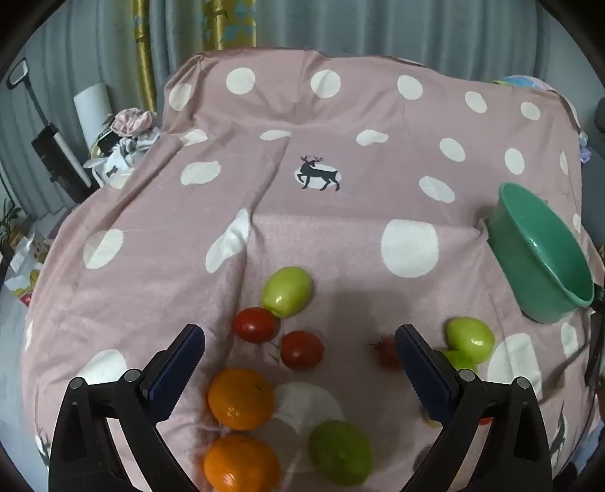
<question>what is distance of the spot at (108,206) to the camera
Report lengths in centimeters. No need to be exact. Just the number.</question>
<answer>26</answer>
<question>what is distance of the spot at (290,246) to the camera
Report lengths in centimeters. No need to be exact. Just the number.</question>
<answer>22</answer>
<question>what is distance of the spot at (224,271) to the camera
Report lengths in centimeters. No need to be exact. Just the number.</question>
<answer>18</answer>
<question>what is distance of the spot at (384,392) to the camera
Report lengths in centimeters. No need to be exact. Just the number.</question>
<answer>15</answer>
